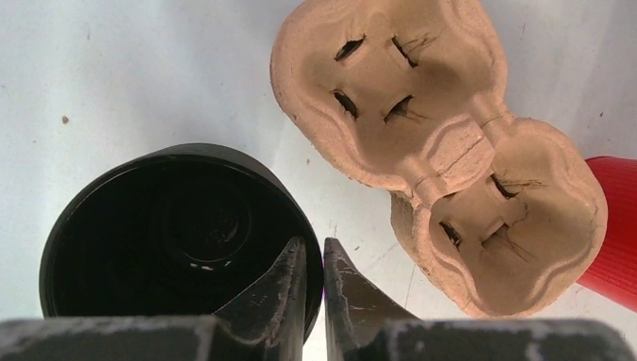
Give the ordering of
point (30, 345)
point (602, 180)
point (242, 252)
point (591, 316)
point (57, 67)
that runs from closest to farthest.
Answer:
point (30, 345) → point (242, 252) → point (57, 67) → point (602, 180) → point (591, 316)

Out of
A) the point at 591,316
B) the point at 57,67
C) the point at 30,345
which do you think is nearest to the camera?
the point at 30,345

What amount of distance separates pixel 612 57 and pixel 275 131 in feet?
0.866

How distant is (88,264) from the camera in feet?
0.483

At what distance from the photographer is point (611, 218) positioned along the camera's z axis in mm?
268

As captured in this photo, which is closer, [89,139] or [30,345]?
[30,345]

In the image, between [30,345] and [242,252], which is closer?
[30,345]

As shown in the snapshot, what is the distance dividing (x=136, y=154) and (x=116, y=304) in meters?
0.125

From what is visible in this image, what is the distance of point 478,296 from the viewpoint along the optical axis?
22.8cm

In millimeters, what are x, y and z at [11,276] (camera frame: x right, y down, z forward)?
(-196, 62, 254)

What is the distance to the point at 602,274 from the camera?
0.273 metres

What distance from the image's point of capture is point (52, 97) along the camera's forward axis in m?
0.244

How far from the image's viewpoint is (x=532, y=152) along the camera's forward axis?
22.8cm

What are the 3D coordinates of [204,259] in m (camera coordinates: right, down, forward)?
(-0.061, 0.043, 0.217)

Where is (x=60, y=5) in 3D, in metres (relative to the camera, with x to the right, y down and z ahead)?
(-0.150, -0.102, 0.238)

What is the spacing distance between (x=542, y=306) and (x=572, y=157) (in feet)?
0.286

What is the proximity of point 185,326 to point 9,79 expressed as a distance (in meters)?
0.276

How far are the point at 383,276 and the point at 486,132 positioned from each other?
0.137 m

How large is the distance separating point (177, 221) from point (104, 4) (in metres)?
0.139

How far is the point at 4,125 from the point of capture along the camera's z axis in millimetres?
241

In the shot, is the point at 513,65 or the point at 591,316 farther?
the point at 591,316

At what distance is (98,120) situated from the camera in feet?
0.821

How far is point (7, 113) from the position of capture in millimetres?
241
